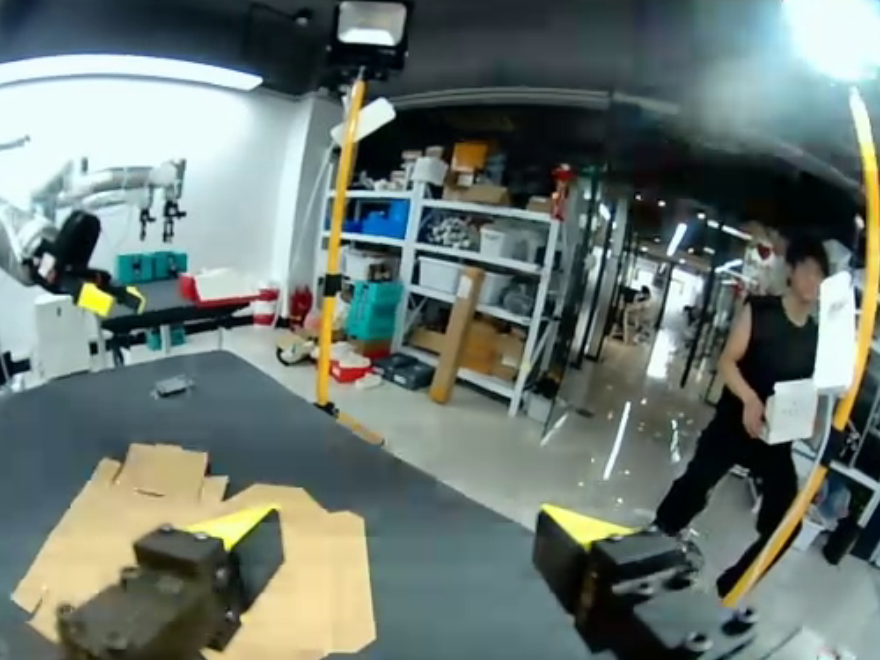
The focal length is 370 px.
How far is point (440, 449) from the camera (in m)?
2.054
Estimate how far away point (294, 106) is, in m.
3.003
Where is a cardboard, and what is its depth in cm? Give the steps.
Location: (472, 278)
Opposite edges: (438, 402), (474, 268)
Size in pixels = sqrt((474 - 438)^2 + (402 - 268)^2) = 139 px
Real size ≈ 97.7 cm
Distance from the camera = focal length * real size / size in pixels = 370 * 97.7 / 139 = 260.1 cm
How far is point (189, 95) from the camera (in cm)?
212.7
